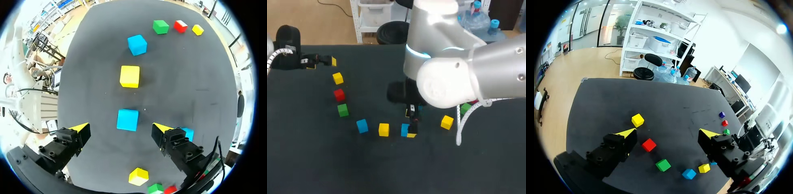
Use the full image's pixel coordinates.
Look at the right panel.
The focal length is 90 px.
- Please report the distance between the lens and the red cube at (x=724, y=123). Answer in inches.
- Its depth is about 17.5 in.
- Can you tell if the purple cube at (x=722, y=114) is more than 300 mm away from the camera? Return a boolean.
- true
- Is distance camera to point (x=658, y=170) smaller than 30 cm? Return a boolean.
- true
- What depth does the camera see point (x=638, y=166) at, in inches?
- I'd say 7.0 in.
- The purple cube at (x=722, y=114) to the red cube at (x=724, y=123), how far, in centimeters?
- roughly 6.8 cm
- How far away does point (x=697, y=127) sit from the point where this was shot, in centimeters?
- Estimated at 36.9 cm.
